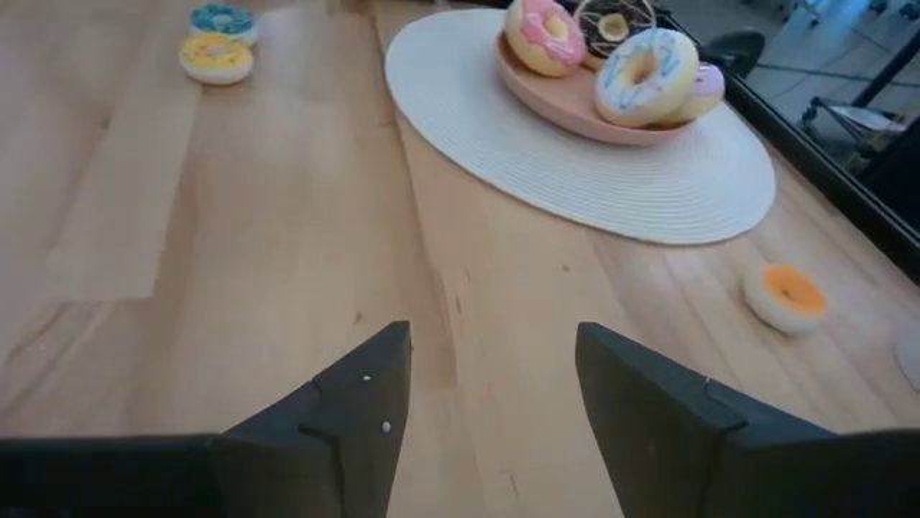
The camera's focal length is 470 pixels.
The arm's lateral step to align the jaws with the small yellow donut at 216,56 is 18 centimetres to the left.
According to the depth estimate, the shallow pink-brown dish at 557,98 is 40 centimetres from the camera.
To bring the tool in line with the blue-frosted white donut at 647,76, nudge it right.
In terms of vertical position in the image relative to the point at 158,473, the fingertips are further up.
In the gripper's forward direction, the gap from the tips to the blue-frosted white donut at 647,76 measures 31 centimetres.
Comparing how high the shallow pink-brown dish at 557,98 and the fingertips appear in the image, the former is higher.
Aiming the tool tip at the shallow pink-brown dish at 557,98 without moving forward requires 8 centimetres to the right and 5 centimetres up.
